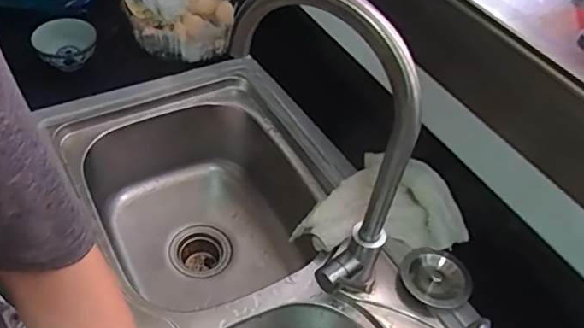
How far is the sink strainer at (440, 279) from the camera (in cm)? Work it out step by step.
Opposite edges: (399, 279), (471, 279)
Physical size: about 9.5 cm
Apparent size = 471 - 399 = 72 px
Focal length: about 510 px
Distance from the camera = focal length * physical size / apparent size = 510 * 9.5 / 72 = 67.3 cm
